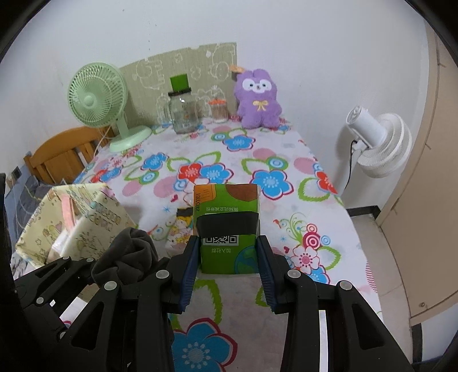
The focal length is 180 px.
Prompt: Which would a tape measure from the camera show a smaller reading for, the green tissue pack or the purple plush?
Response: the green tissue pack

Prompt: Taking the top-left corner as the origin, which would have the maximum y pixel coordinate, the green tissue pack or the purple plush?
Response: the green tissue pack

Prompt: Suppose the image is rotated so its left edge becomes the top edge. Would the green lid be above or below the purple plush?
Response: above

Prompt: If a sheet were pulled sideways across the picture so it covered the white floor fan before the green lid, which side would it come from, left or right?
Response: right

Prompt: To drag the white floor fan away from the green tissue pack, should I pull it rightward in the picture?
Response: yes

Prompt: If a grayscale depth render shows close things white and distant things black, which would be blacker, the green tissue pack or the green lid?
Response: the green lid

